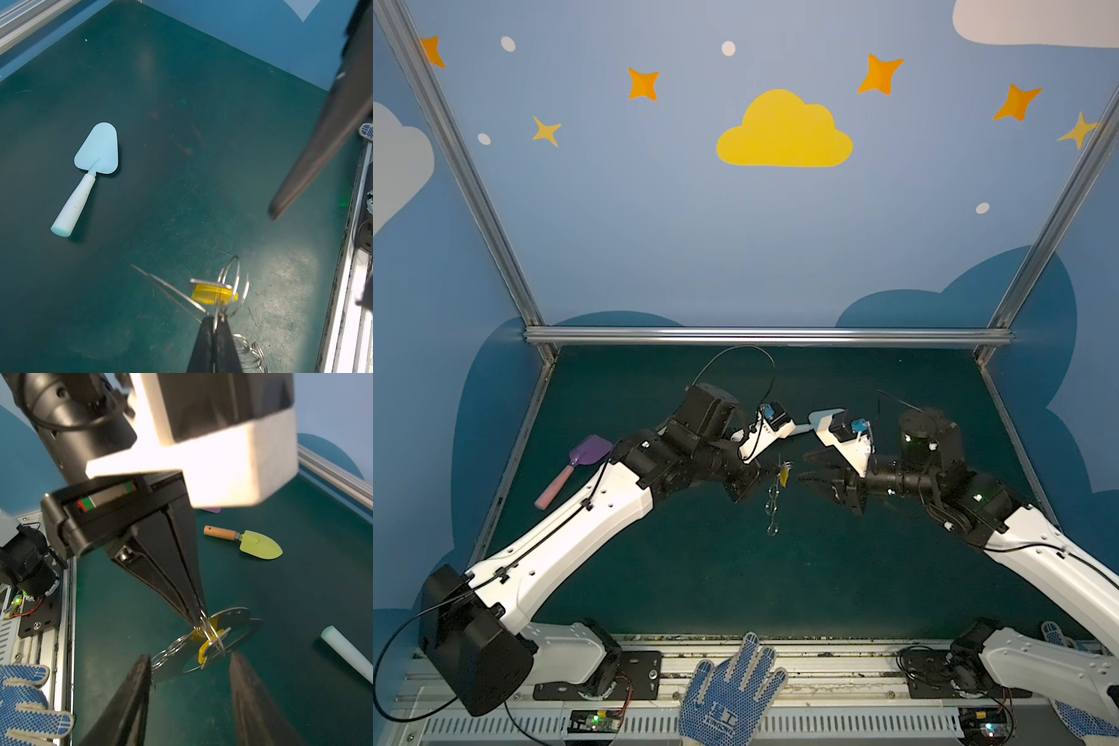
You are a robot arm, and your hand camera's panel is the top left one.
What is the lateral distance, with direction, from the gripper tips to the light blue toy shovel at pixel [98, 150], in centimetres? For the light blue toy shovel at pixel [98, 150]: 19.4 cm to the left.
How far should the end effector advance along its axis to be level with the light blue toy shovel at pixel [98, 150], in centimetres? Looks like 31.3 cm.
